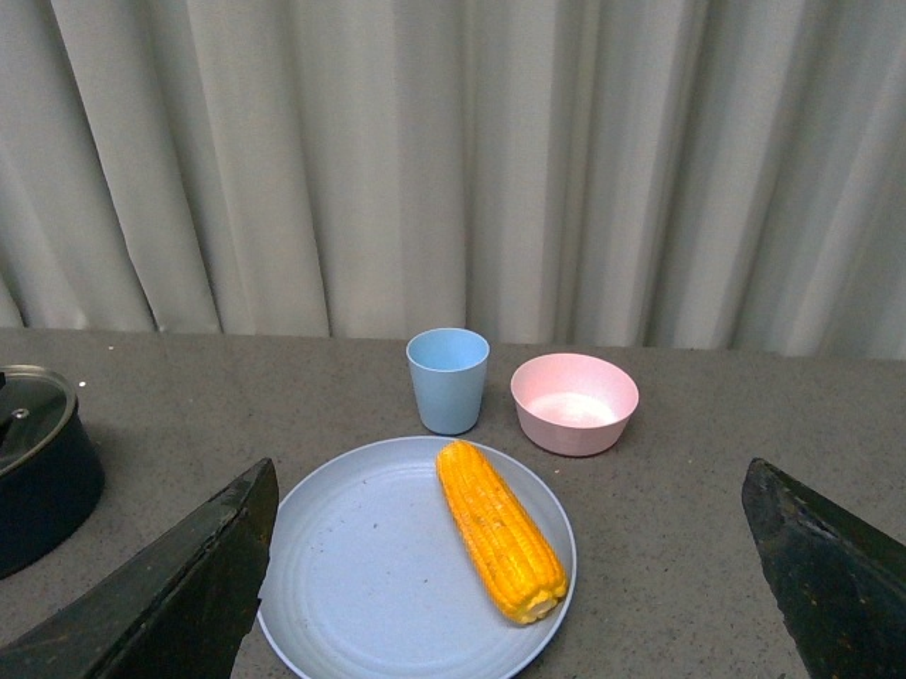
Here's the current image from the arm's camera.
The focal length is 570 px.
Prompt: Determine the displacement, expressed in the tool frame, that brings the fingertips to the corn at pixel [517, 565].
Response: 0.032 meters right; 0.233 meters down; 0.167 meters forward

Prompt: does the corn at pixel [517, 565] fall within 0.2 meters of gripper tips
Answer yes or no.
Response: no

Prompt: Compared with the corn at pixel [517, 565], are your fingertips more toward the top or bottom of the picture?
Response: top

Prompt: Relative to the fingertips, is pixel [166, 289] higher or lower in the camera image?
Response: higher

